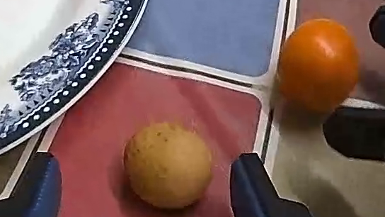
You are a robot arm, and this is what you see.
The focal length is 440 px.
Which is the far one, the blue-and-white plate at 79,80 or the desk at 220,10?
the desk

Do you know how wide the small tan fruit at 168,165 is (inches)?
~1.0 in

